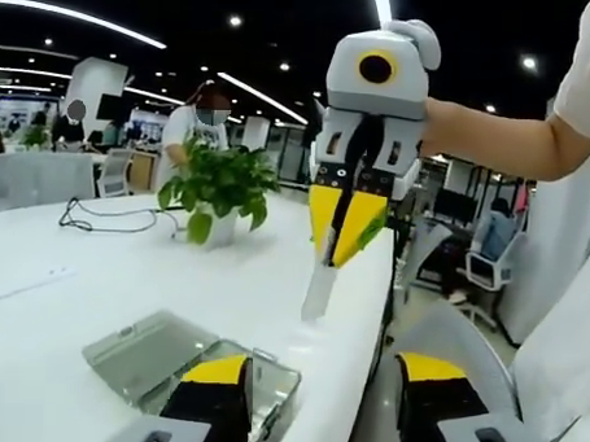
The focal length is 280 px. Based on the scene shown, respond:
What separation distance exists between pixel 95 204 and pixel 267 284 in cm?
84.3

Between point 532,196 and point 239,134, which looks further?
point 239,134

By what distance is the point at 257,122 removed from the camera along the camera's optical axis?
563.1cm

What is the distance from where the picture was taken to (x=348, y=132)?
19.7 cm

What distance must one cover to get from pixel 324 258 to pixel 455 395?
0.100 meters

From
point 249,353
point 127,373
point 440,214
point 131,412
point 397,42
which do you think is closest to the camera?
point 397,42

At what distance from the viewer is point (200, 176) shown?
28.11 inches

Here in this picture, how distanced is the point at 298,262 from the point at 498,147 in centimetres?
63.9

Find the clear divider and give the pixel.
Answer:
(318, 297)

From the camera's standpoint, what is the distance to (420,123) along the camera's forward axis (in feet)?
0.614

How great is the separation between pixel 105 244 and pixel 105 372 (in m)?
0.487

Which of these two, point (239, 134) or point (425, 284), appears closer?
point (425, 284)

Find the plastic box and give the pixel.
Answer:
(270, 394)

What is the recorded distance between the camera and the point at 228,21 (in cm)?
310.2

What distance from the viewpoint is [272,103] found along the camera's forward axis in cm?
565.7

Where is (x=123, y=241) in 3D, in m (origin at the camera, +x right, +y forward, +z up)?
(-0.475, 0.648, -0.049)

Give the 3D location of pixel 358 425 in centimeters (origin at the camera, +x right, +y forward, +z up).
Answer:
(7.6, 27.3, -26.4)

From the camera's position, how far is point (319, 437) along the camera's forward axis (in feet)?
0.784

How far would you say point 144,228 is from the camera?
0.781m
